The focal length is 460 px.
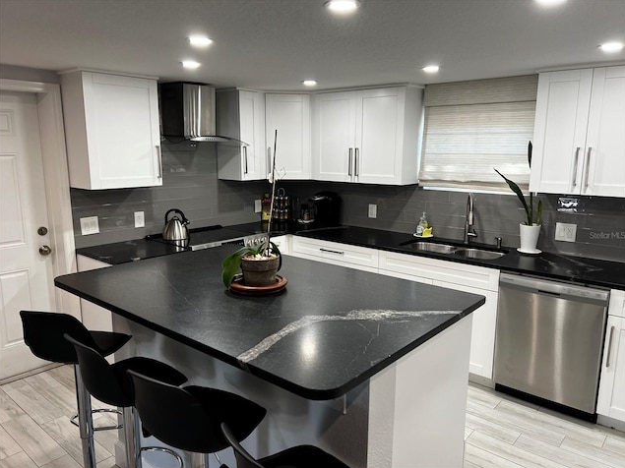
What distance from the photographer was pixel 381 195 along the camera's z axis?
4408mm

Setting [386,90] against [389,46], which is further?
[386,90]

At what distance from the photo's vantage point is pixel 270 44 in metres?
2.41

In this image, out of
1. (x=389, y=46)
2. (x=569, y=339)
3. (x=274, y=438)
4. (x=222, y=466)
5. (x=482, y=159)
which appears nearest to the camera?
(x=222, y=466)

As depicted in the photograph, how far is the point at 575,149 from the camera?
3062 millimetres

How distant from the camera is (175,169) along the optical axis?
4.14 meters

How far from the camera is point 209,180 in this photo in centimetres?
443

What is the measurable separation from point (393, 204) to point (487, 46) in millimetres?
2052

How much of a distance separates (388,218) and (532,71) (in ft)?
5.74

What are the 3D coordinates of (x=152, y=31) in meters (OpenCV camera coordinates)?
(-0.75, -0.94, 2.16)

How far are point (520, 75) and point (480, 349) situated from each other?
2.01 m

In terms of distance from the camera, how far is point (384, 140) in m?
3.98

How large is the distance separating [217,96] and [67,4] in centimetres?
256

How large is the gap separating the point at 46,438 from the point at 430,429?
231 centimetres

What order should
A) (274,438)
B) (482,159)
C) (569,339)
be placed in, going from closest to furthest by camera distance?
(274,438) < (569,339) < (482,159)

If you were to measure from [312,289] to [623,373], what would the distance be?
2.04 metres

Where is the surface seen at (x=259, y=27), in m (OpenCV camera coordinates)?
(-0.24, -0.92, 2.07)

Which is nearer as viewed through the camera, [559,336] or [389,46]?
[389,46]

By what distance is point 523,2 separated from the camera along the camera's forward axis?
5.61ft

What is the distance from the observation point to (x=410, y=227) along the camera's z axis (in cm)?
425

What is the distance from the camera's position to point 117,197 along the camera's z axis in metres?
3.77

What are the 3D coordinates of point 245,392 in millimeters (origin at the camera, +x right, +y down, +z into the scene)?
(-278, 660, 1923)
